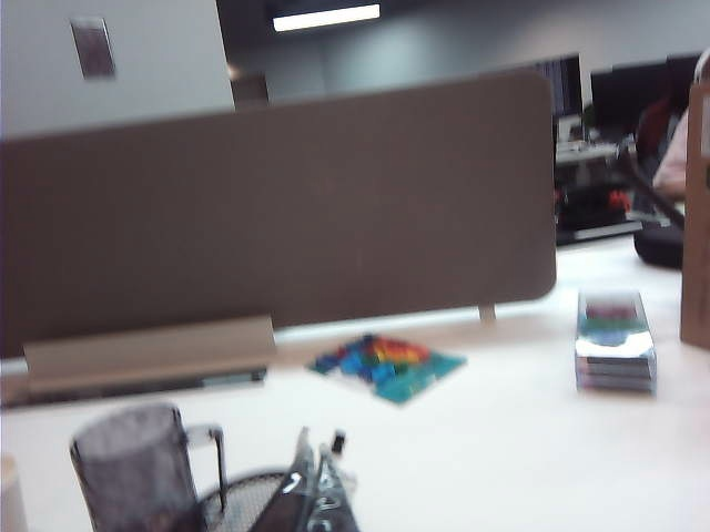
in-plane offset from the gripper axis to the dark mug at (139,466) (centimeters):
left 14.7, down 21.9
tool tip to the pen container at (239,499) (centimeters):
35.8
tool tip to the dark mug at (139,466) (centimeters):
30.9
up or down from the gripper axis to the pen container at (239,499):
down
